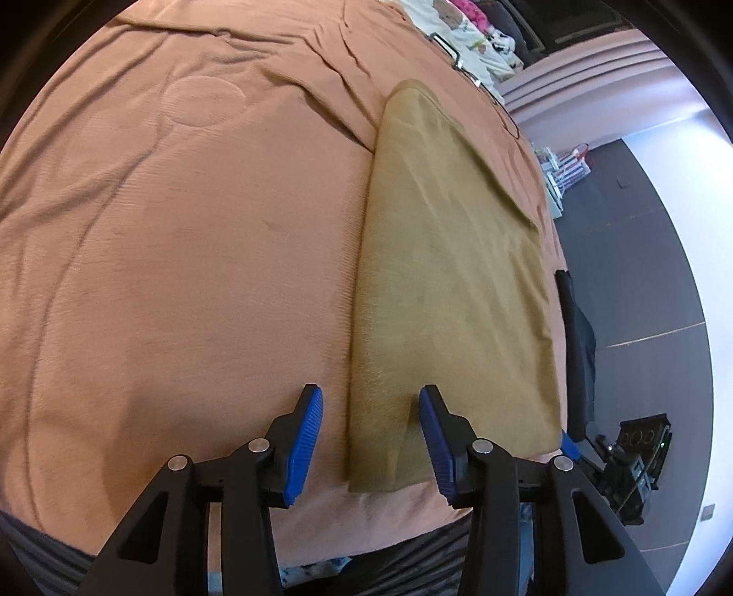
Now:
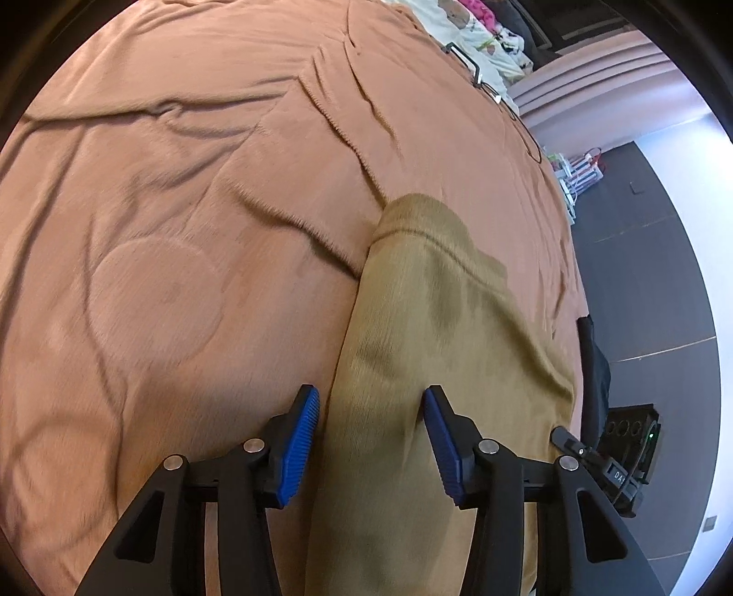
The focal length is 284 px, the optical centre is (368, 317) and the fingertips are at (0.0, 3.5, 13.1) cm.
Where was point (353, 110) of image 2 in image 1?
[340, 58]
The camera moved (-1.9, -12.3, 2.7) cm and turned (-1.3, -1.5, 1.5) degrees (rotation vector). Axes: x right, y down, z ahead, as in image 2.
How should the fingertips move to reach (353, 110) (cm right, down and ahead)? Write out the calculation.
In image 1: (340, 58)
Lens distortion: too large to triangulate
Estimated depth ≈ 16.9 cm
Right of the camera ≈ -1.1 cm
Down from the camera ≈ -15.4 cm
Offset = (right, down, depth) − fingertips = (-1.1, -15.4, 16.9) − (0.0, 3.5, 13.1) = (-1.1, -18.9, 3.8) cm
Between the fingers? no
